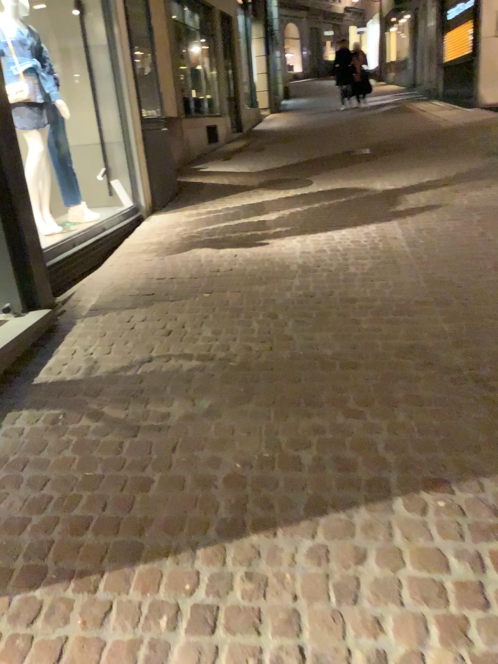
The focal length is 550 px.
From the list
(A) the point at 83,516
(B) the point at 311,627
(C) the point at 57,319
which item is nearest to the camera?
(B) the point at 311,627

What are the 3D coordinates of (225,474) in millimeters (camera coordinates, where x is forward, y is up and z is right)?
(2021, -549, -81)

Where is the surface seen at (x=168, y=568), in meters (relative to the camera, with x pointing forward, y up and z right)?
(1.65, -0.73, -0.24)

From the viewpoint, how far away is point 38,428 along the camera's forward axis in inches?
94.4

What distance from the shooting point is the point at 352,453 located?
2066mm

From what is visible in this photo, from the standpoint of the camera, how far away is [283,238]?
16.0 ft

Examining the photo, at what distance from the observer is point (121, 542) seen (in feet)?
5.80

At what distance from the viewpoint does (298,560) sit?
1.64 metres

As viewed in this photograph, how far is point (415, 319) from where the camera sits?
10.2 ft

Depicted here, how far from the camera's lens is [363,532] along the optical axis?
172cm

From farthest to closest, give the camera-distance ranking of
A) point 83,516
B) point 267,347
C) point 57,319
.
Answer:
point 57,319, point 267,347, point 83,516

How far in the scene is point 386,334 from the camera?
2963 mm

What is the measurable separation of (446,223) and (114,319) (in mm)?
2958

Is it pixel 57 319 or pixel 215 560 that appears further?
pixel 57 319

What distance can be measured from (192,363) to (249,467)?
0.91 meters

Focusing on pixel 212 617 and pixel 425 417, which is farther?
pixel 425 417

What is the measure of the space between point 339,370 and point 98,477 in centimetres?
121

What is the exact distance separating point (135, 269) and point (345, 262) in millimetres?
1638

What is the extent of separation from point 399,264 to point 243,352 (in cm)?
165

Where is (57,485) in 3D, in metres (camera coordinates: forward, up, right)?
(2.05, -0.59, -0.71)

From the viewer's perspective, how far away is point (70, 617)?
1.53 metres

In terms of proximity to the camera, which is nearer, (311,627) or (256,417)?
(311,627)

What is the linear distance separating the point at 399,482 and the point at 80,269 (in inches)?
129
